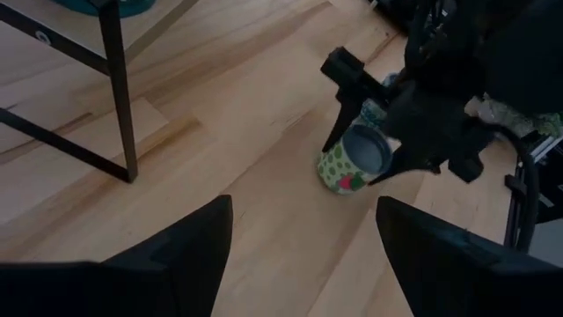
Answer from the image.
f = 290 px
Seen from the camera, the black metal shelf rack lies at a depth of 0.144 m.
